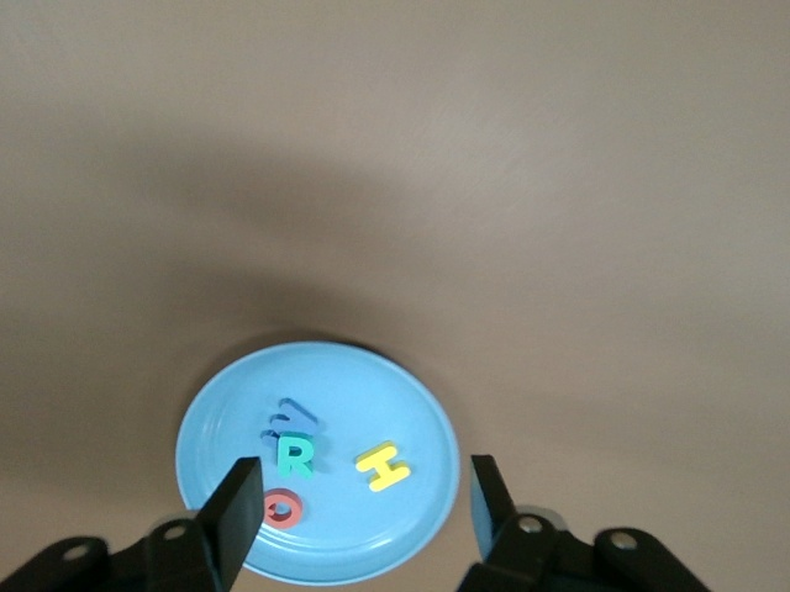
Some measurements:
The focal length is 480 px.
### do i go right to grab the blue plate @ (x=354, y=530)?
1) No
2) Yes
1

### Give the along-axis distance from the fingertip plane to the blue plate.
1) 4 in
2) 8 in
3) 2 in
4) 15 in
2

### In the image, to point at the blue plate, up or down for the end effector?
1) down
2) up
1

